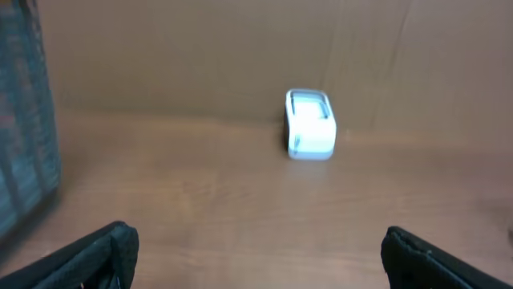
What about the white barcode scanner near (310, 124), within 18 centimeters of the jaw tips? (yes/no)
no
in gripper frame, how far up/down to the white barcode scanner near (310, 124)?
down: 10.6 centimeters
